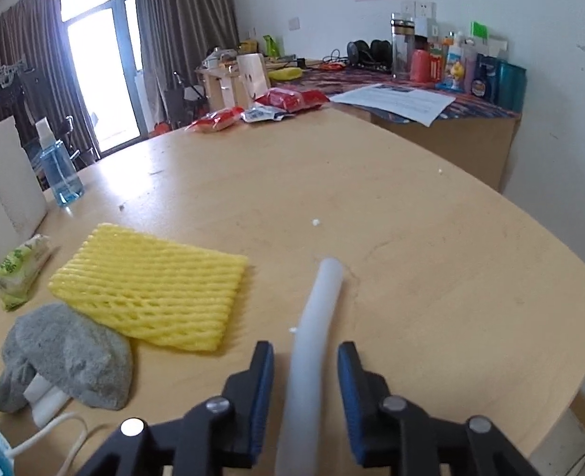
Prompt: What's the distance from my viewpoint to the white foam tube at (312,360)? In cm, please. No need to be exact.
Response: Its depth is about 12 centimeters.

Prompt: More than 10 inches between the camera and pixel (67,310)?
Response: nope

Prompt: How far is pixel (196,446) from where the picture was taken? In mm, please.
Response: Depth: 54 millimeters.

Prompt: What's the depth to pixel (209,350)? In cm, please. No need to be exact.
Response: 13 centimeters from the camera.

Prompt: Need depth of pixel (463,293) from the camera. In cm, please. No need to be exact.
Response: Roughly 14 centimeters from the viewpoint.

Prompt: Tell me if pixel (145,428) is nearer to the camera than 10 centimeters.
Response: yep

